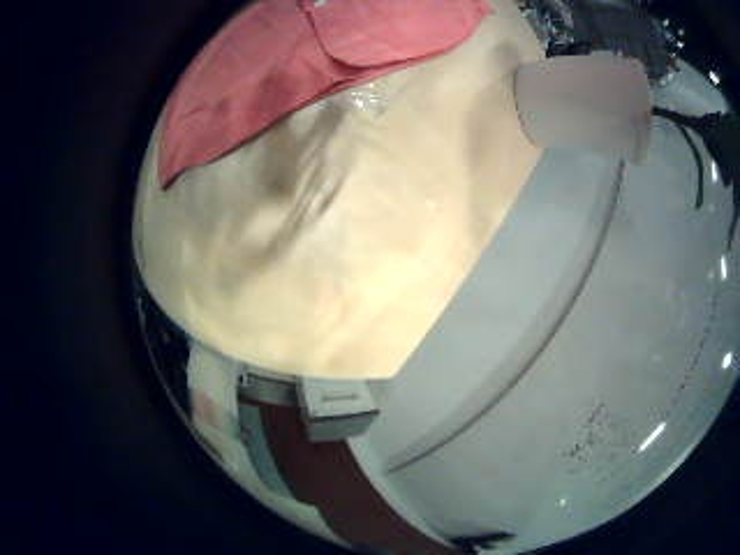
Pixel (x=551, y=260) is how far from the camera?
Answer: 0.620 meters
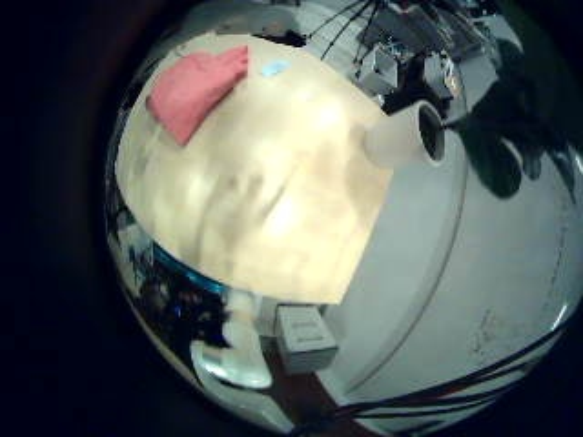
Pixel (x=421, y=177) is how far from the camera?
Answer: 0.899 meters
